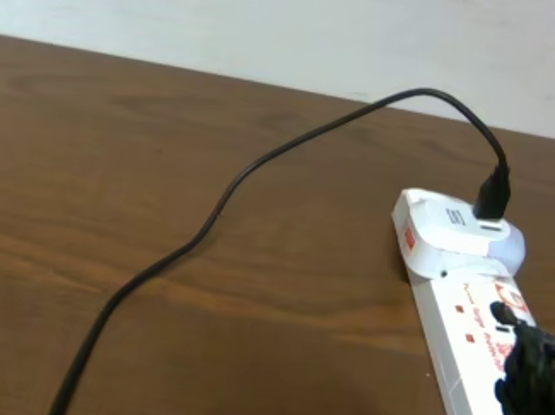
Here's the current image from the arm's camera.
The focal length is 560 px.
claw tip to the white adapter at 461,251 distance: 27.4 centimetres
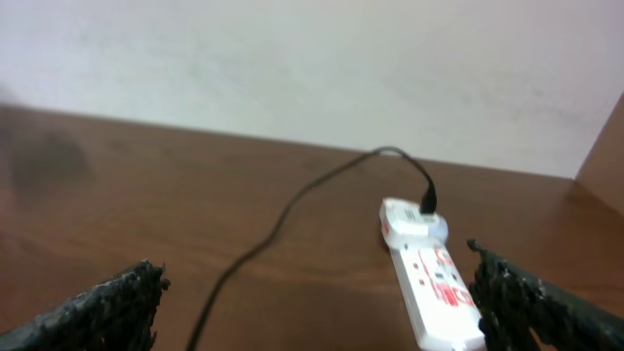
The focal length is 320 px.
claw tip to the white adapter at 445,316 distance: 24.4 centimetres
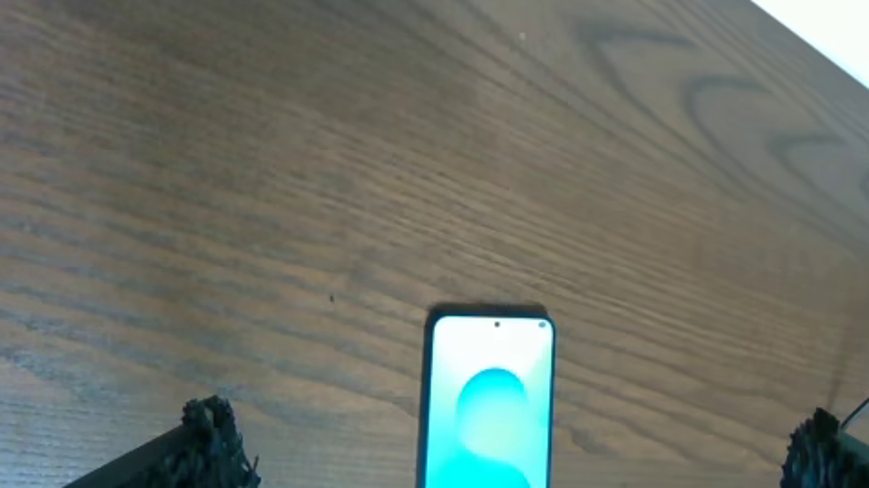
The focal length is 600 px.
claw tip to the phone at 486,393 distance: 21.3 centimetres
